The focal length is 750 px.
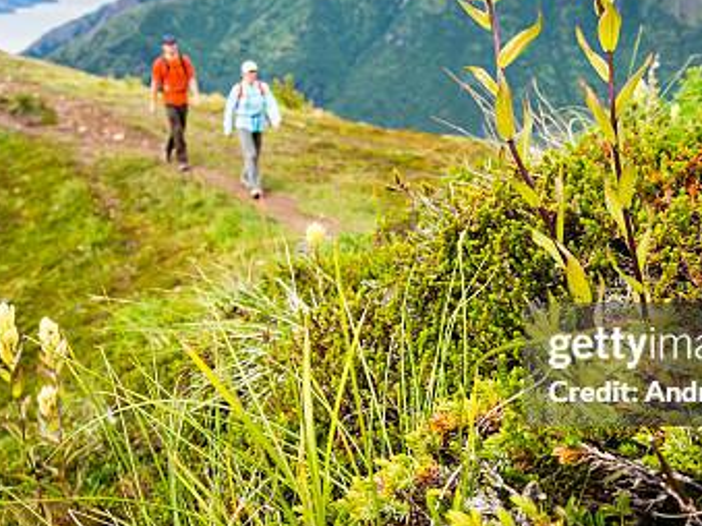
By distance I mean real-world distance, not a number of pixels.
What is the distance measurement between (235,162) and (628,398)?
17.6m

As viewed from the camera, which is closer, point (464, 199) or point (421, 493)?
point (421, 493)

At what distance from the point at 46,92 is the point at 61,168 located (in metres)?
9.93

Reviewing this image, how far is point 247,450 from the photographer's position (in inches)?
156

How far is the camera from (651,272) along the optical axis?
3.23m

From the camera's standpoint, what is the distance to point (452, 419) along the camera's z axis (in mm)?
2753

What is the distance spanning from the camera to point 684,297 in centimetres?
282

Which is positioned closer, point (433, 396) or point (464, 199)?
point (433, 396)

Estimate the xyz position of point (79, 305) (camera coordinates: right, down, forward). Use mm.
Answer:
(-3944, 606, 11314)

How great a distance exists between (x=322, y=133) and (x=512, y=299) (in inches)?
860

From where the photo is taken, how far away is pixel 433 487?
8.50 feet

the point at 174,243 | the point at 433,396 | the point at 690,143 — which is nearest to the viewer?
the point at 433,396

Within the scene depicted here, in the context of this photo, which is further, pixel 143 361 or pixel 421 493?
pixel 143 361

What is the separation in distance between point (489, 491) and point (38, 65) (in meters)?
38.4

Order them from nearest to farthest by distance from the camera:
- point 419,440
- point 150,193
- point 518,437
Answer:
point 518,437
point 419,440
point 150,193

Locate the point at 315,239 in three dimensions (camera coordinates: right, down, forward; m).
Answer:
(-0.22, -0.15, 4.77)

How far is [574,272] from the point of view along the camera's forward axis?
195 centimetres

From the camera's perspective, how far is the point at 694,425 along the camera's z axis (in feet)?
7.22

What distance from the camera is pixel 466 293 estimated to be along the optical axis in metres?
3.62

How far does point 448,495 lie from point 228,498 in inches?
59.9

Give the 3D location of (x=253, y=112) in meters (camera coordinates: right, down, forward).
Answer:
(-1.97, -3.08, 15.33)

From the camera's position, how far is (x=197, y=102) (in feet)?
90.7

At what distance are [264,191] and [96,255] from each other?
14.5ft
